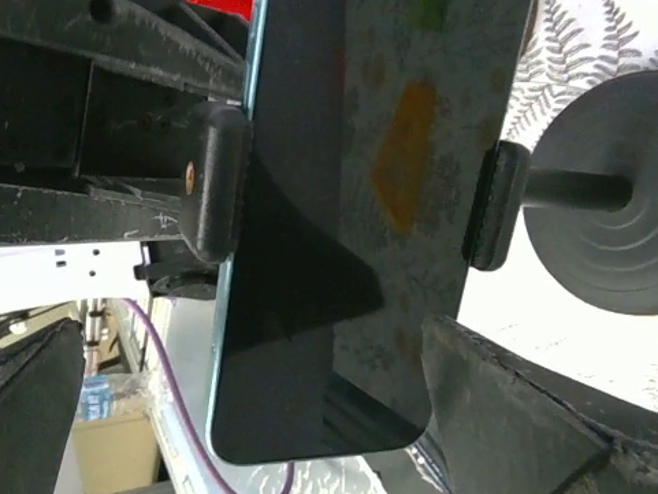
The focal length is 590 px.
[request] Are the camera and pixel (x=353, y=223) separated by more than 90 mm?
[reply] Yep
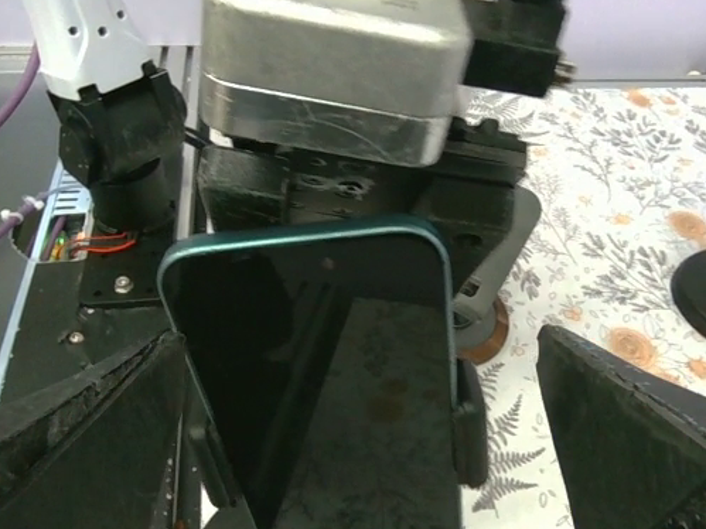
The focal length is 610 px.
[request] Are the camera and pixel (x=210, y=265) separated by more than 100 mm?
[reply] Yep
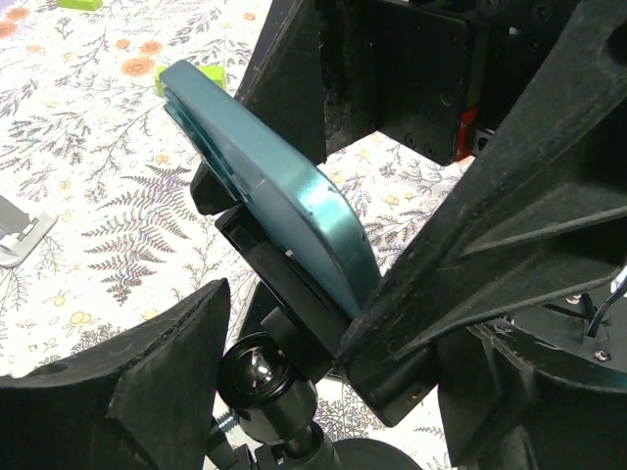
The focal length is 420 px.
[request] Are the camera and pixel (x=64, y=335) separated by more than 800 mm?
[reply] Nope
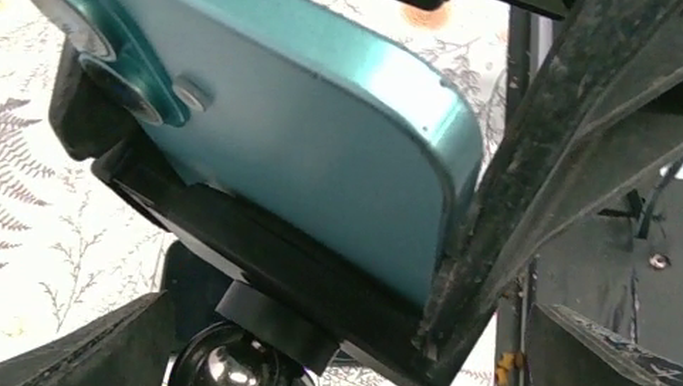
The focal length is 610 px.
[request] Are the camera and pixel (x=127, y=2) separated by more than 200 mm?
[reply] Nope
